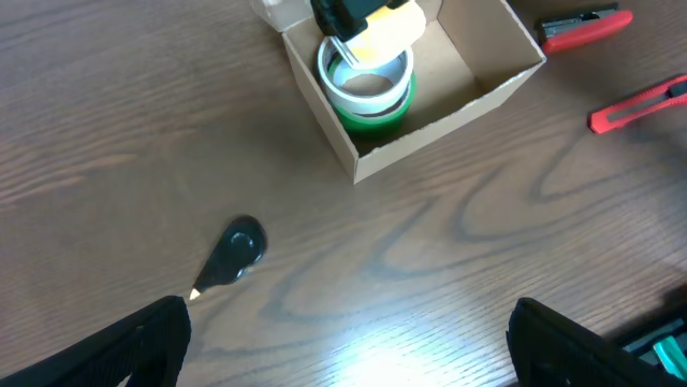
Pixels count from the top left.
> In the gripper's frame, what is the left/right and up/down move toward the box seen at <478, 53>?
Jog 14.4 centimetres right and 4.4 centimetres up.
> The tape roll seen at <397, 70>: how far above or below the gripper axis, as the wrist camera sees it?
Should be 3.4 centimetres up.
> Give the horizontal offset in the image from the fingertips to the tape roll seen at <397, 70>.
Maybe 4.8 centimetres right.
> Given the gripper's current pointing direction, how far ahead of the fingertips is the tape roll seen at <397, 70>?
The tape roll seen at <397, 70>: 26.5 centimetres.
